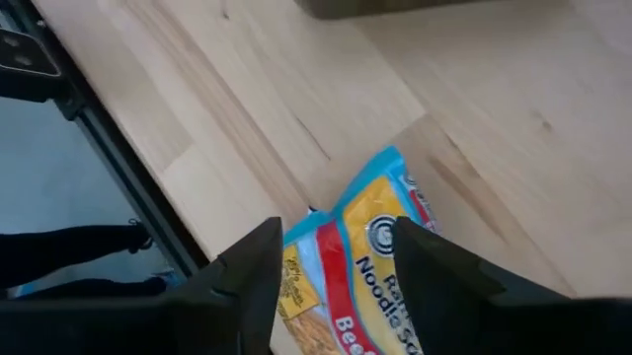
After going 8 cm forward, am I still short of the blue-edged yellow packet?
No.
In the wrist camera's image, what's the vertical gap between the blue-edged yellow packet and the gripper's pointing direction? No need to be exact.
Down by 7 cm.
